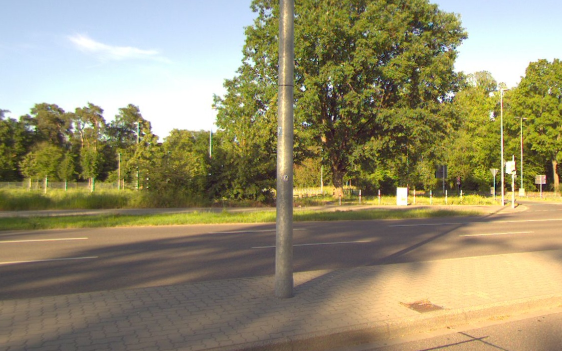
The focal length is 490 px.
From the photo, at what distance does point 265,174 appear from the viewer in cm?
2832

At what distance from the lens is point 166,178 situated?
26.6m

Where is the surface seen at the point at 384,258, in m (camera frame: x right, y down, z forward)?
(1.82, 1.39, 8.45)

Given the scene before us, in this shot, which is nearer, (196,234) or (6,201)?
(196,234)

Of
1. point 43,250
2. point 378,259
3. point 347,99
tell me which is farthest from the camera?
point 347,99

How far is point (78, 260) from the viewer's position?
8.48 metres

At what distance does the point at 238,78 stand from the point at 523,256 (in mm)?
39642

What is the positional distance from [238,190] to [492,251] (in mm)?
19153

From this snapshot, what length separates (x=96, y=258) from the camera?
872 cm

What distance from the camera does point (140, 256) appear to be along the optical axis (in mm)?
8922

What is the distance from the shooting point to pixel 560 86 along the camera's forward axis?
70.8 metres

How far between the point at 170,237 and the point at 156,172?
14.0 meters

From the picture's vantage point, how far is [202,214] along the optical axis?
17.7m

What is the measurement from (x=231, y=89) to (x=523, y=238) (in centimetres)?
3705

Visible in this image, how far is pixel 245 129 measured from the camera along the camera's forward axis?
27.3m

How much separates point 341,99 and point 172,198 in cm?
1947

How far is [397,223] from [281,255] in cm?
728

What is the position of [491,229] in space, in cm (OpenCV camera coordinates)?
(598, 148, 1337)

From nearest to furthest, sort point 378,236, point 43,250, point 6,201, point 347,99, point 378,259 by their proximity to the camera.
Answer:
1. point 378,259
2. point 43,250
3. point 378,236
4. point 6,201
5. point 347,99

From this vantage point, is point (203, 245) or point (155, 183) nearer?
point (203, 245)

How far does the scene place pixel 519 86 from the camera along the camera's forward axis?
74626 mm

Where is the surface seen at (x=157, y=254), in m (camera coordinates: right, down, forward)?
(-2.16, 1.35, 9.04)

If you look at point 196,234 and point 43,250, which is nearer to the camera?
point 43,250
